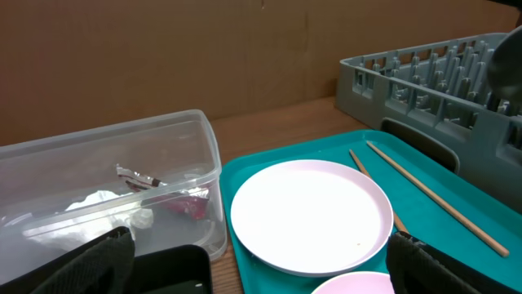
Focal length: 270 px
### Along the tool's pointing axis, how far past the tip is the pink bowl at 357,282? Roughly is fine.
approximately 0.07 metres

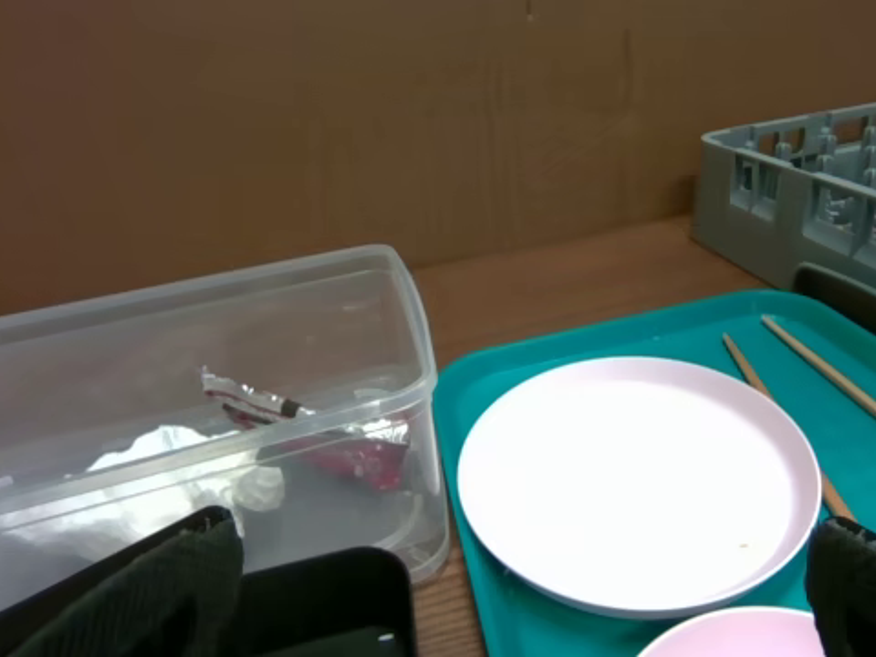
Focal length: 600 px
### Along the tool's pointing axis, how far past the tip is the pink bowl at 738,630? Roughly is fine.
approximately 0.07 metres

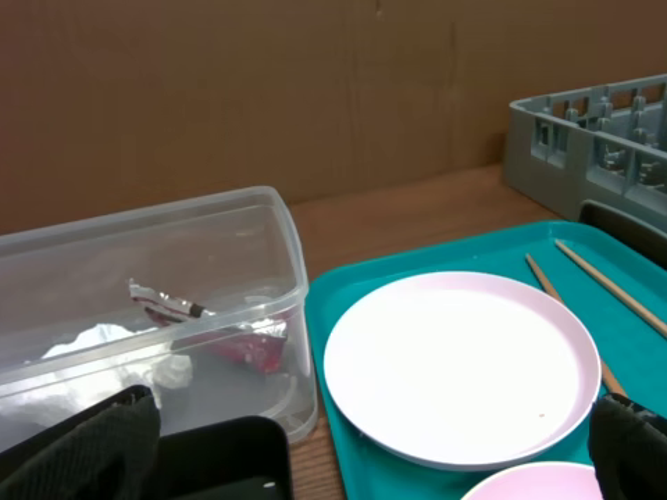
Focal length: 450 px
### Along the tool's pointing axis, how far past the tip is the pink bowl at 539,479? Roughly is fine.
approximately 0.07 metres

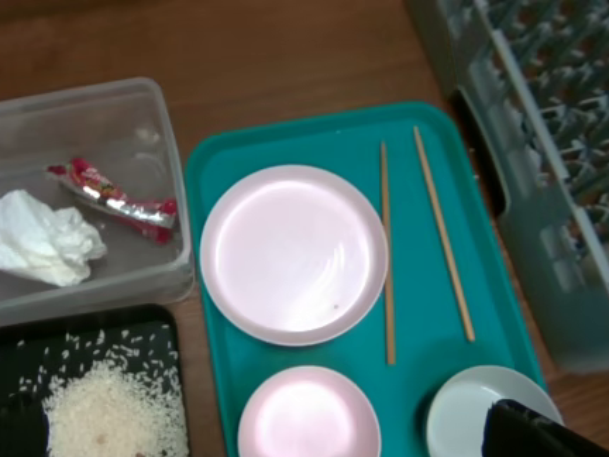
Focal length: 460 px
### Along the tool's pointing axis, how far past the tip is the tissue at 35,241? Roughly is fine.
approximately 0.32 metres

